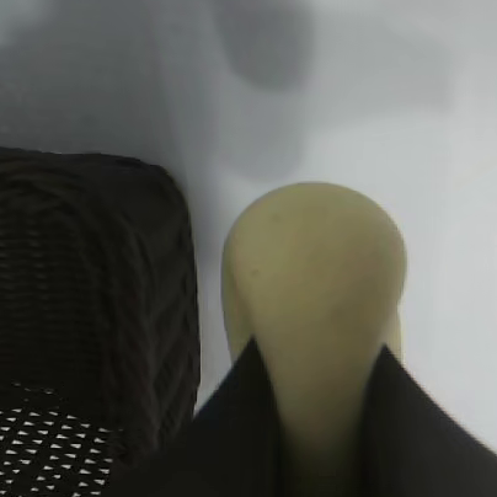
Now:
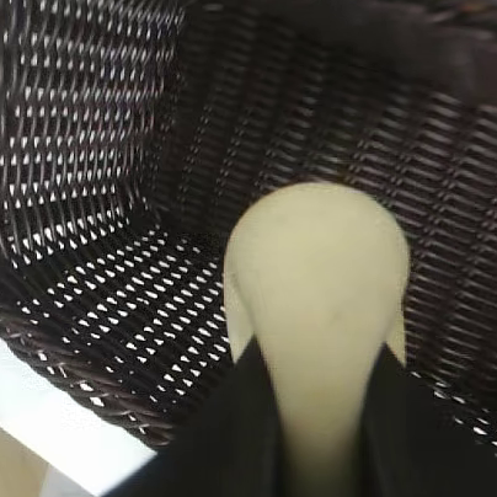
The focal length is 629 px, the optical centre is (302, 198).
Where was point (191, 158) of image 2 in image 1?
out of view
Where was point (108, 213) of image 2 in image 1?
out of view
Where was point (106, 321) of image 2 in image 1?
out of view
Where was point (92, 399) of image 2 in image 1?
out of view
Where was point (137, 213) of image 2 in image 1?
out of view
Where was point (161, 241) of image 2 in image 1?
out of view
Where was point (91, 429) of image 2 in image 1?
out of view
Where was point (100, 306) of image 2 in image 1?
out of view
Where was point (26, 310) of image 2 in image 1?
out of view
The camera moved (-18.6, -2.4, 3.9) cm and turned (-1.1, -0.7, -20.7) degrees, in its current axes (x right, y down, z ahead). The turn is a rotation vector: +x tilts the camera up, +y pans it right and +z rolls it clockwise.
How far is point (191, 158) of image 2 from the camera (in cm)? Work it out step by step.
Match in image 1: out of view, so can't triangulate
Depth ≈ 30.1 cm
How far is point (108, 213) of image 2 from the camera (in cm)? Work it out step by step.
Match in image 1: out of view, so can't triangulate
Depth ≈ 29.8 cm
